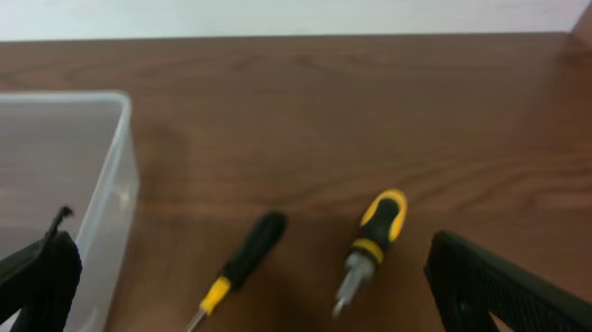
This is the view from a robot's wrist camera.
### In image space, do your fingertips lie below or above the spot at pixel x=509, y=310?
In the picture, the fingertips are above the spot at pixel x=509, y=310.

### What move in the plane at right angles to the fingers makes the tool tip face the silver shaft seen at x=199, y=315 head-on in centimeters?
Shift 3.7 cm to the left and 16.2 cm down.

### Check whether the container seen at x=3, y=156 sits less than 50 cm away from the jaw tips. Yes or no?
yes

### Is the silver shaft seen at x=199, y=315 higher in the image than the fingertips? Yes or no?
No.

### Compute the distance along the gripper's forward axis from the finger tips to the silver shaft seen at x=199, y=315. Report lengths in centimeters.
Approx. 11.1 cm.

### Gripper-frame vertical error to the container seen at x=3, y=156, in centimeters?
For the arm to point straight at the container seen at x=3, y=156, its up/down shift in the gripper's frame is 9.3 cm down.

